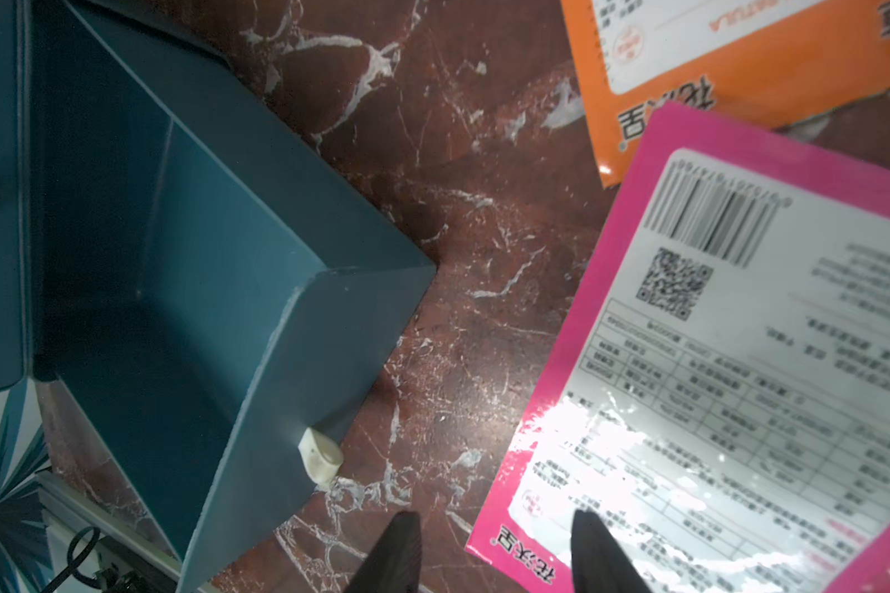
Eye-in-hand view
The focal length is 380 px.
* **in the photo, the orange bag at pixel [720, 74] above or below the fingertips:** above
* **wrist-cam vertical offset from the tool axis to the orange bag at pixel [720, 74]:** 9.8 cm up
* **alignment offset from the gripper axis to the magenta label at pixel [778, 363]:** 8.1 cm right, 2.8 cm up
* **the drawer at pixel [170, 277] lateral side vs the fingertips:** left
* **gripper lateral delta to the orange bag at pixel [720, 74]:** 6.5 cm right
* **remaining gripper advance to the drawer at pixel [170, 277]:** 17.9 cm
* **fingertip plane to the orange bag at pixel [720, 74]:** 6.4 cm
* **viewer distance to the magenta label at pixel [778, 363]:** 10.8 cm
